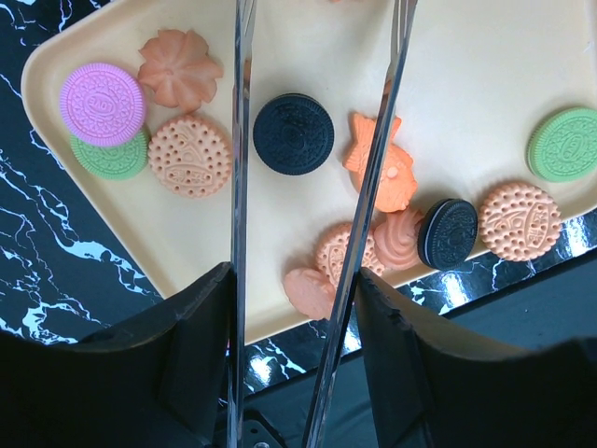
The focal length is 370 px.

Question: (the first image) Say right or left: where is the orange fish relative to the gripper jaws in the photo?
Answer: Right

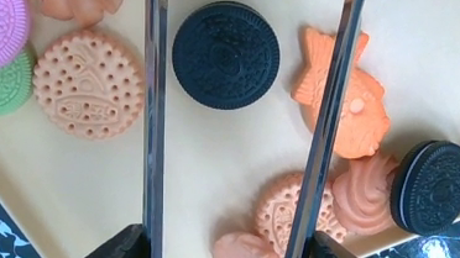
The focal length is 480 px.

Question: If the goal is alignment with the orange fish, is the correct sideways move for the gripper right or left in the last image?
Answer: Right

